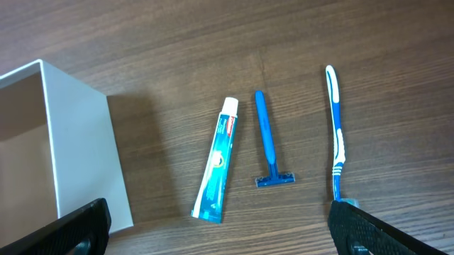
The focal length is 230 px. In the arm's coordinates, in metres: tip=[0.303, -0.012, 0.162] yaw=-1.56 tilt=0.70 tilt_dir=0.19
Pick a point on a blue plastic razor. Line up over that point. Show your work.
Blue plastic razor: at (277, 179)
Where the gripper would land: (248, 196)
Error right in the image ≈ 0.032 m
Error up in the image ≈ 0.019 m
Image right, in the arm's axes = (cos(yaw), sin(yaw)) = (cos(-1.56), sin(-1.56)) = (0.011, -1.000)
Image up, in the arm's axes = (-sin(yaw), cos(yaw)) = (1.000, 0.011)
Move = error right * image right + error up * image up = 0.032 * (0.011, -1.000) + 0.019 * (1.000, 0.011) = (0.019, -0.032) m
New position = tip + move = (0.303, -0.012) + (0.019, -0.032) = (0.322, -0.044) m
Length of the move = sqrt(0.019^2 + (-0.032)^2) = 0.037 m
Lined up before moving (within 0.02 m)? 0.037 >= 0.02, so no
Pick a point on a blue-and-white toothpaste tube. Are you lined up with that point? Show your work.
Blue-and-white toothpaste tube: at (207, 211)
Where the gripper would land: (248, 196)
Error right in the image ≈ -0.046 m
Error up in the image ≈ -0.016 m
Image right, in the arm's axes = (cos(yaw), sin(yaw)) = (cos(-1.56), sin(-1.56)) = (0.011, -1.000)
Image up, in the arm's axes = (-sin(yaw), cos(yaw)) = (1.000, 0.011)
Move = error right * image right + error up * image up = -0.046 * (0.011, -1.000) + (-0.016) * (1.000, 0.011) = (-0.017, 0.046) m
New position = tip + move = (0.303, -0.012) + (-0.017, 0.046) = (0.286, 0.034) m
Length of the move = sqrt((-0.017)^2 + 0.046^2) = 0.049 m
Lined up (within 0.02 m)? 0.049 >= 0.02, so no
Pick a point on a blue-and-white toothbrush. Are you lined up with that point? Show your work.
Blue-and-white toothbrush: at (331, 80)
Where the gripper would land: (248, 196)
Error right in the image ≈ 0.100 m
Error up in the image ≈ 0.132 m
Image right, in the arm's axes = (cos(yaw), sin(yaw)) = (cos(-1.56), sin(-1.56)) = (0.011, -1.000)
Image up, in the arm's axes = (-sin(yaw), cos(yaw)) = (1.000, 0.011)
Move = error right * image right + error up * image up = 0.100 * (0.011, -1.000) + 0.132 * (1.000, 0.011) = (0.133, -0.099) m
New position = tip + move = (0.303, -0.012) + (0.133, -0.099) = (0.436, -0.111) m
Length of the move = sqrt(0.133^2 + (-0.099)^2) = 0.166 m
Lined up (within 0.02 m)? 0.166 >= 0.02, so no
